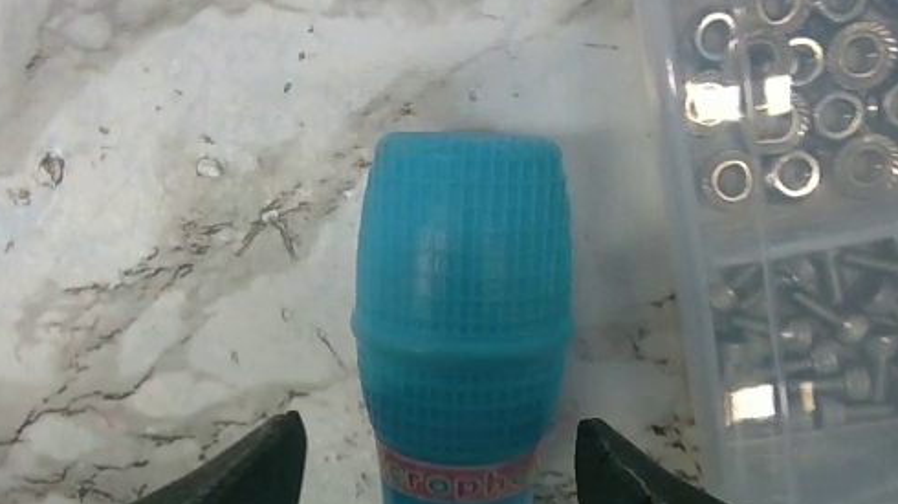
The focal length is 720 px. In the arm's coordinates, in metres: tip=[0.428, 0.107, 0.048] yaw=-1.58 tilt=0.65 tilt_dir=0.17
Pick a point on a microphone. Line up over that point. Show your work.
Microphone: pixel (457, 429)
Where the gripper would land: (437, 436)
Gap right in the image ≈ 0.006 m
Gap up in the image ≈ 0.006 m
Image right, in the arm's axes = (cos(yaw), sin(yaw)) = (cos(-1.58), sin(-1.58)) = (-0.009, -1.000)
Image up, in the arm's axes = (-sin(yaw), cos(yaw)) = (1.000, -0.009)
Move = gap right × image right + gap up × image up = 0.006 × (-0.009, -1.000) + 0.006 × (1.000, -0.009) = (0.006, -0.006) m
New position = tip + move = (0.428, 0.107) + (0.006, -0.006) = (0.434, 0.101) m
Distance to move = √(0.006² + (-0.006)²) = 0.008 m
Already lined up (within 0.02 m)? 0.008 < 0.02, so yes
